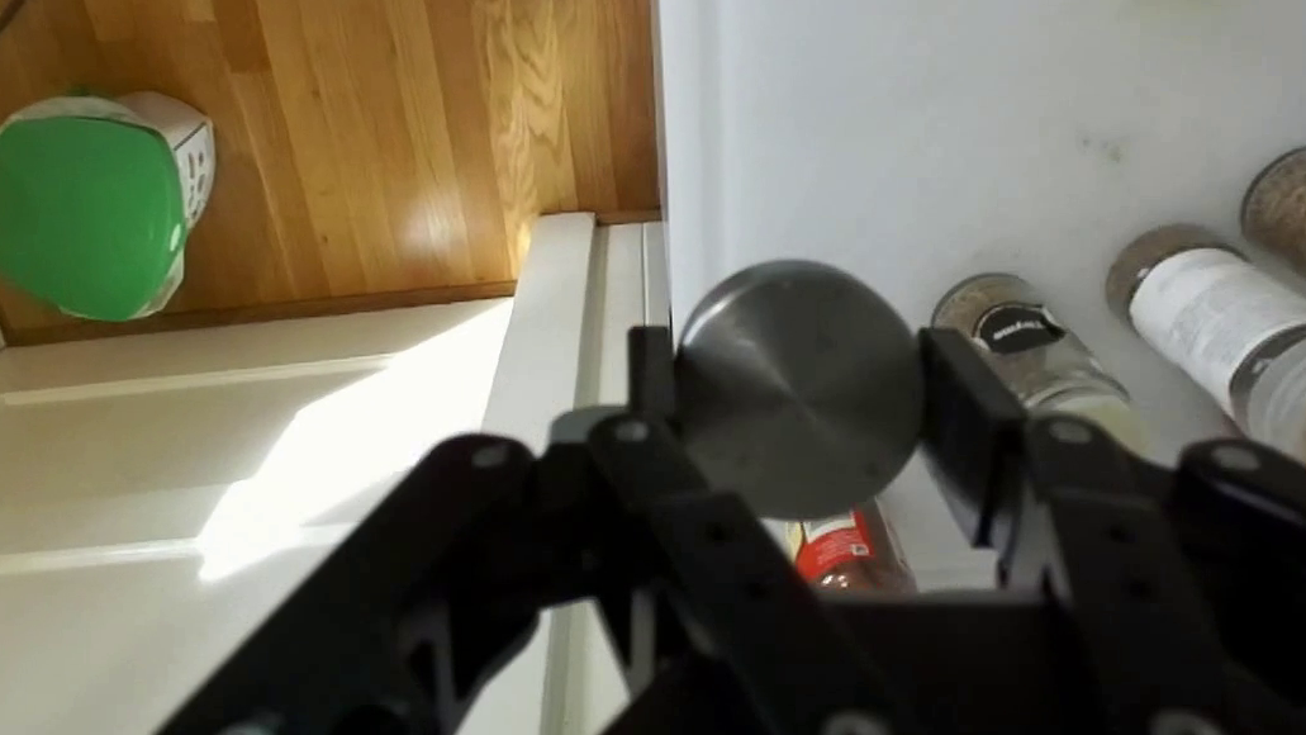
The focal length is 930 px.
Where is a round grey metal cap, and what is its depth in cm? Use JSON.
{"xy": [796, 363], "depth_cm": 15.7}
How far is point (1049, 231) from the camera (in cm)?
34.5
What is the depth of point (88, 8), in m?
1.276
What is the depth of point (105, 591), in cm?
93.6
